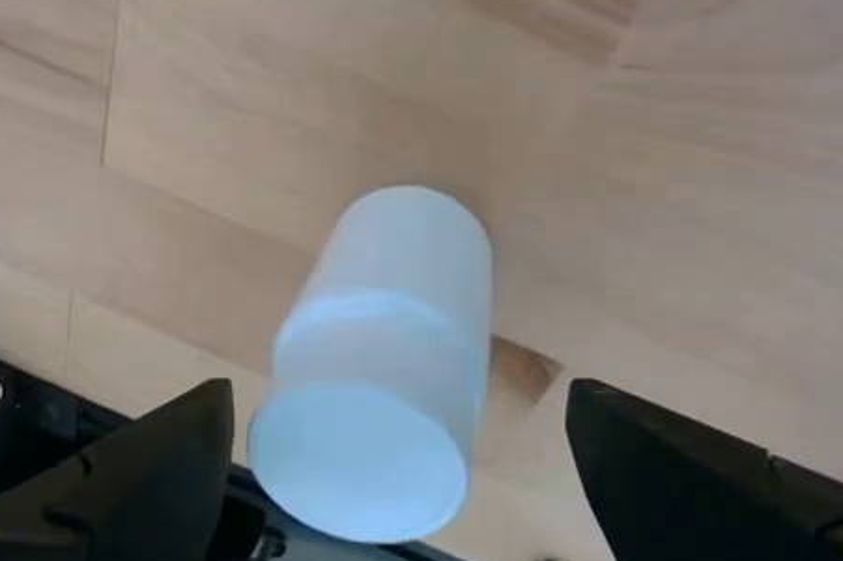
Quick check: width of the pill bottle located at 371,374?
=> 1.5 inches
